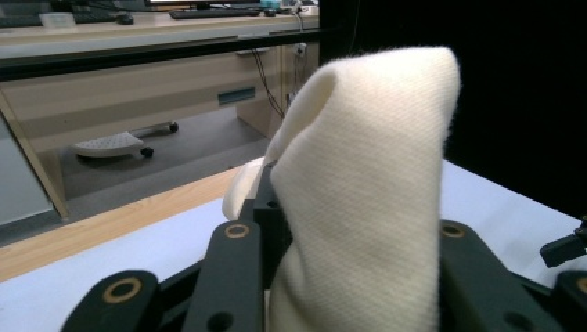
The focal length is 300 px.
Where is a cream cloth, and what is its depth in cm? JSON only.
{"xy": [355, 147], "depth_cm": 6.0}
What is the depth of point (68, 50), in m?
1.035
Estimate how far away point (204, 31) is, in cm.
132.0
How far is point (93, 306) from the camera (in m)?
0.056
